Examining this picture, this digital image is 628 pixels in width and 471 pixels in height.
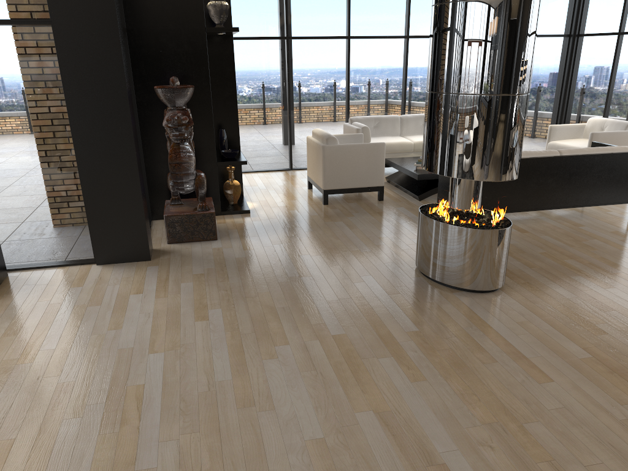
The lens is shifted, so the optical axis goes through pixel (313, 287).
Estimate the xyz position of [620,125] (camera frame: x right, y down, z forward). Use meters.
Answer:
(4.34, -2.29, 7.67)

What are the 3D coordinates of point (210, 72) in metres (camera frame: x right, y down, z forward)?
(-1.27, -2.63, 6.63)

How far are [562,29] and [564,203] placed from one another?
5095 millimetres

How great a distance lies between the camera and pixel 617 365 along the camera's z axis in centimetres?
326

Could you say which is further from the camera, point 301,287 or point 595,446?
point 301,287

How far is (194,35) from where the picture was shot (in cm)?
575

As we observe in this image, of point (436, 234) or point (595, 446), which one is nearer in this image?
point (595, 446)

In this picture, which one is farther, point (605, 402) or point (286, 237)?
point (286, 237)

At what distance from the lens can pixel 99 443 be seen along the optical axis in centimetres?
267

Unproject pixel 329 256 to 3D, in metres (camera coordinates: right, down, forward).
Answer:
(0.15, -0.29, 5.13)

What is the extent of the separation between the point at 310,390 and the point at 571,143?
265 inches

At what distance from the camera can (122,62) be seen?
443cm

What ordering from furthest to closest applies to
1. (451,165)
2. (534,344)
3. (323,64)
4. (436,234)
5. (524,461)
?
(323,64), (436,234), (451,165), (534,344), (524,461)

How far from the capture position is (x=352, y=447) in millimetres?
2618

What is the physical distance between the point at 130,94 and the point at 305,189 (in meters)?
3.34

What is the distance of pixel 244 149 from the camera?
350 inches

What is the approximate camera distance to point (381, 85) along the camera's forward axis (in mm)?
8979

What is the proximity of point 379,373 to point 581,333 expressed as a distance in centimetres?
149

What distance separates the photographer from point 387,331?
3.72 meters

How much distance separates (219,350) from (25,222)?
101 inches

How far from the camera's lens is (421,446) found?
8.59 feet

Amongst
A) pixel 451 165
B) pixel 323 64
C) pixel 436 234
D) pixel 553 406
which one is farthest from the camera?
pixel 323 64

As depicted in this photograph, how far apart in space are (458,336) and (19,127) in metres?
3.93
